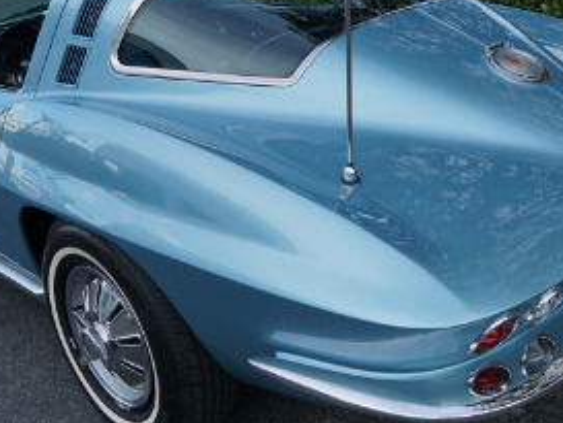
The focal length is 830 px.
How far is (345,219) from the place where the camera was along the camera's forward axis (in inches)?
81.6

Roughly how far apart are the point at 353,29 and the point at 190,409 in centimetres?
133

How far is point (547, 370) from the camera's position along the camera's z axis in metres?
2.09

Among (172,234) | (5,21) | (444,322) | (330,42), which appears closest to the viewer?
(444,322)

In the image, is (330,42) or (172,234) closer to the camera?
(172,234)

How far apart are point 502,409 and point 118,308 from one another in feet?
4.12

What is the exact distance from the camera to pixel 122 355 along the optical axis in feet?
8.96

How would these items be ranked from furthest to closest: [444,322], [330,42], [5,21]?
1. [5,21]
2. [330,42]
3. [444,322]

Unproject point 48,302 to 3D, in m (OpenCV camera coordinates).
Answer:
(-0.80, 0.31, 2.88)

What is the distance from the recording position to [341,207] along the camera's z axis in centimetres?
213

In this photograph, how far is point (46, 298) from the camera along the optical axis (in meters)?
2.89

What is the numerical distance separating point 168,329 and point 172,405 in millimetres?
271

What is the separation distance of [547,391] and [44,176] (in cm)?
163

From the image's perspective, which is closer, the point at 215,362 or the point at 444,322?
the point at 444,322

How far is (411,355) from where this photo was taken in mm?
1942

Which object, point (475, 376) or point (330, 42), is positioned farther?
point (330, 42)

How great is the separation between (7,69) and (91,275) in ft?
3.26

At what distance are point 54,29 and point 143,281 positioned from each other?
112 cm

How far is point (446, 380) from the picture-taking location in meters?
1.96

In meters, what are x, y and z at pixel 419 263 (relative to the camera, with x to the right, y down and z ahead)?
(0.33, 0.12, 1.98)

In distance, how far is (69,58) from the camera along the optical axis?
2.88 metres

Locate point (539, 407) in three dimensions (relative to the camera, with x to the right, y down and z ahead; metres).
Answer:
(0.84, 0.64, 2.74)

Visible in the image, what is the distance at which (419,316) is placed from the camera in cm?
189
